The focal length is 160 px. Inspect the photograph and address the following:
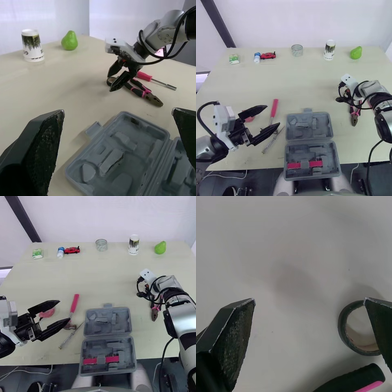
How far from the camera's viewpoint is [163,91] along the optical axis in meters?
0.494

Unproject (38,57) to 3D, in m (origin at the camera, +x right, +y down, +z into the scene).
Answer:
(-0.243, -0.167, 0.670)

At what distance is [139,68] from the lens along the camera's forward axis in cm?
41.7

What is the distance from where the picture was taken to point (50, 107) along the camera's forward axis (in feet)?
1.384

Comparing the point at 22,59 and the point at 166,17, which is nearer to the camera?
the point at 166,17

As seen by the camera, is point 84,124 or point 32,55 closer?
point 84,124

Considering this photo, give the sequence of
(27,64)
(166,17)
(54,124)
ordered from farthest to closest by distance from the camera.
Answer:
(27,64)
(166,17)
(54,124)

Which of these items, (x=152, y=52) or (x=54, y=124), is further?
(x=152, y=52)

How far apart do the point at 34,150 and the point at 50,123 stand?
0.73 inches

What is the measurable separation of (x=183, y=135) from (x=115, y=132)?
0.815ft

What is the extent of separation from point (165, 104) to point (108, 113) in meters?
0.163

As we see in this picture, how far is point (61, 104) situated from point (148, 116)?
22.7 cm

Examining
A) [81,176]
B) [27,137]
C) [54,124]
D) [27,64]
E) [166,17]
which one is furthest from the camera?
[27,64]

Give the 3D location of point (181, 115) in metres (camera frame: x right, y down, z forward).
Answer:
(0.049, 0.010, 0.093)

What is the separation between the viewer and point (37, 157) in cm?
6.4

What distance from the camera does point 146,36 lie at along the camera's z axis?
1.207ft

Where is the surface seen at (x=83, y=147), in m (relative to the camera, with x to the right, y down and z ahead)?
(-0.028, 0.096, 0.315)

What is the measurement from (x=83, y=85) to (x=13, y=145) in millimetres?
457

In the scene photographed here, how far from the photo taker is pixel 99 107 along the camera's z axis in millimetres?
425

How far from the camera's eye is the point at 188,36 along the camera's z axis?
0.300 meters

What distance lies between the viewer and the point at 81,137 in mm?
338

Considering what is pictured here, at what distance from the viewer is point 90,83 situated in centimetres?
52.6

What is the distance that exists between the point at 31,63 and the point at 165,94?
513 millimetres
